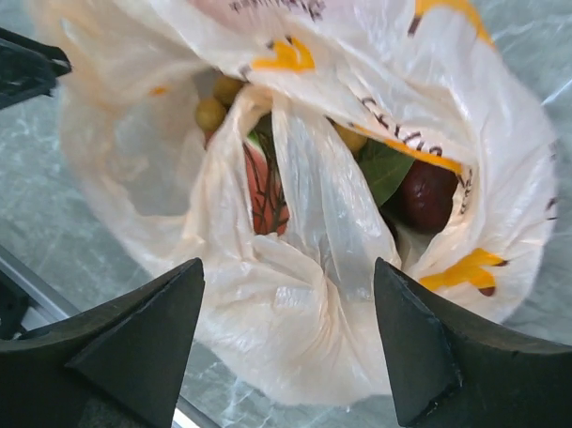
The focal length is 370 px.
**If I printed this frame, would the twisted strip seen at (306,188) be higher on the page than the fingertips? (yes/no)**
yes

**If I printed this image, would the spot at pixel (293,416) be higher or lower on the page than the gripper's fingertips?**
lower

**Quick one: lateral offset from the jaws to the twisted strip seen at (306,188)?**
right by 9 mm

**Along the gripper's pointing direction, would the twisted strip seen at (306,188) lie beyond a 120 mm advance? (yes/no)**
no

